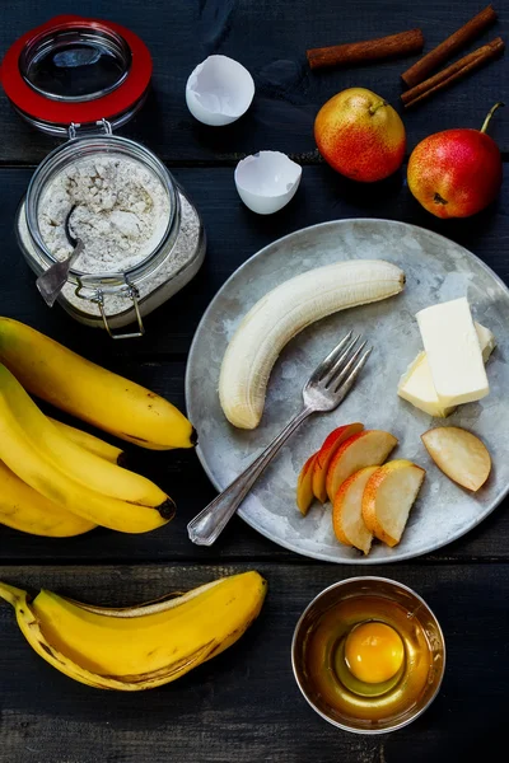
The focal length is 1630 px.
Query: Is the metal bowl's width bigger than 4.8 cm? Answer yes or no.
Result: Yes
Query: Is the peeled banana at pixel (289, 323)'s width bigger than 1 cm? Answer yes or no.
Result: Yes
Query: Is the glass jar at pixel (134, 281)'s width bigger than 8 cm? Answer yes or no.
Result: Yes
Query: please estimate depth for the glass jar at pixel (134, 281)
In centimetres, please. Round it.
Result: Around 104 cm
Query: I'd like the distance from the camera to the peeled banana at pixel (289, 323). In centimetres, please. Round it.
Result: Around 109 cm
